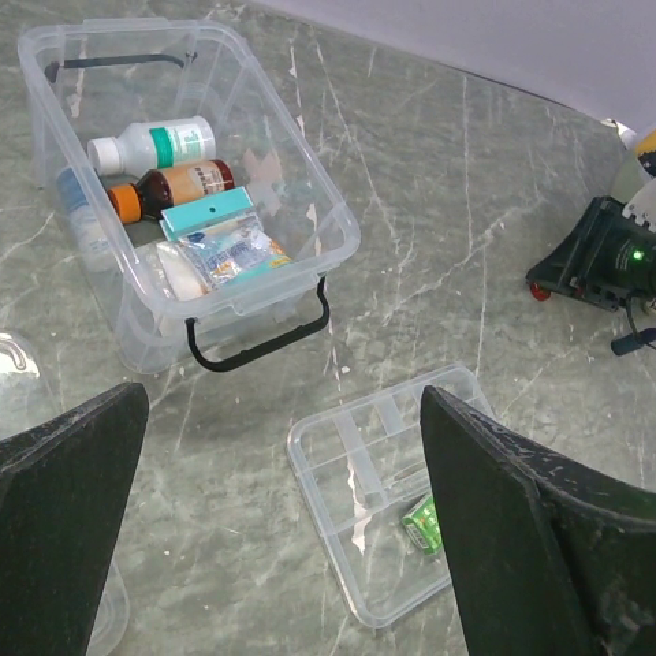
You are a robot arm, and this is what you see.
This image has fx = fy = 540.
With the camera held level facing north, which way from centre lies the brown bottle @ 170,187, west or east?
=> west
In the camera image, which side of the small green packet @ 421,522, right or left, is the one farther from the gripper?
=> right
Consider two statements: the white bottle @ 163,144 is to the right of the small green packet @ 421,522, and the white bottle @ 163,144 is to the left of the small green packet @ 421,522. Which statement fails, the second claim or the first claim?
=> the first claim
